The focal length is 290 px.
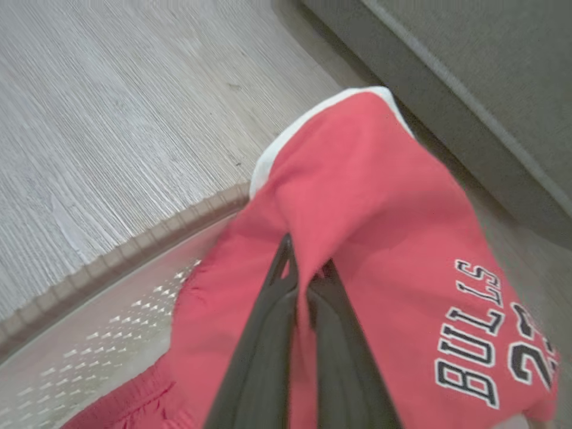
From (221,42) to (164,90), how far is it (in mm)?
97

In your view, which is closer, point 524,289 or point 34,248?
point 34,248

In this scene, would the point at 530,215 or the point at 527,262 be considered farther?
the point at 527,262

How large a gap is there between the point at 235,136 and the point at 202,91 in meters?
0.065

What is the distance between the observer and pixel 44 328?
0.394 feet

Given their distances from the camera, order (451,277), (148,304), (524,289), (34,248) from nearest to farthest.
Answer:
(451,277)
(148,304)
(34,248)
(524,289)

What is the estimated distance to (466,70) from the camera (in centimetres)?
21.5

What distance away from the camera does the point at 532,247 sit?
0.351m

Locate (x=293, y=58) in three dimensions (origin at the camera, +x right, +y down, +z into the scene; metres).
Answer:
(0.009, -0.201, 0.365)

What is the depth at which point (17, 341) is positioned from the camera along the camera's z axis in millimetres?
113

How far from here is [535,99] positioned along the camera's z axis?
19.2cm

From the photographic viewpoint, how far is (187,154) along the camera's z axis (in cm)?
30.5

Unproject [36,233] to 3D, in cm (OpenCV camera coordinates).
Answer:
(-21.4, 1.7, 26.0)

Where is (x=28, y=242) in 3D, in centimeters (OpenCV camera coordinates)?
(-21.9, 2.4, 25.7)

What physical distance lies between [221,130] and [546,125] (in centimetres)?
29.4

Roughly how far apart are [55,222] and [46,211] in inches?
0.53

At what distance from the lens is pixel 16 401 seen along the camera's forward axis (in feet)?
0.475

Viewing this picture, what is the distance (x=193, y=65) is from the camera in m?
0.336

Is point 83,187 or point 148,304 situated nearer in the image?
point 148,304

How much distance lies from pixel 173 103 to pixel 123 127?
0.182 ft

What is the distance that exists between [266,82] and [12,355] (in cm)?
32.6

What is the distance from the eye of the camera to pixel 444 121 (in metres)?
0.272

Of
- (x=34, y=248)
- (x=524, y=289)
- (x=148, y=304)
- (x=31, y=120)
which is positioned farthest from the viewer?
(x=524, y=289)
